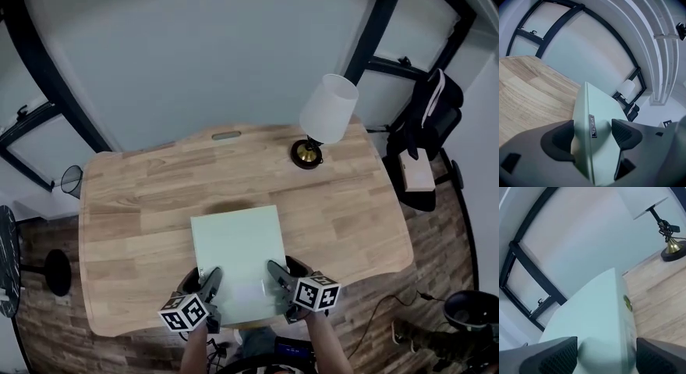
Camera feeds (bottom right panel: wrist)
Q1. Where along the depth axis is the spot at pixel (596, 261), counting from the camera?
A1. The distance from the camera to the spot at pixel (596, 261) is 976 millimetres.

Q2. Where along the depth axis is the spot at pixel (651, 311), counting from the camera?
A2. The distance from the camera to the spot at pixel (651, 311) is 210 millimetres.

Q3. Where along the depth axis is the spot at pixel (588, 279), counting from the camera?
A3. The distance from the camera to the spot at pixel (588, 279) is 1082 millimetres.

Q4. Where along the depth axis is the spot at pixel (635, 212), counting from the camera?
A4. The distance from the camera to the spot at pixel (635, 212) is 296 millimetres.

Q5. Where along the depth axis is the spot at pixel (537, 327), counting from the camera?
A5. The distance from the camera to the spot at pixel (537, 327) is 1632 millimetres.

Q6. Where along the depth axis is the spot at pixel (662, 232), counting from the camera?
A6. The distance from the camera to the spot at pixel (662, 232) is 332 millimetres.

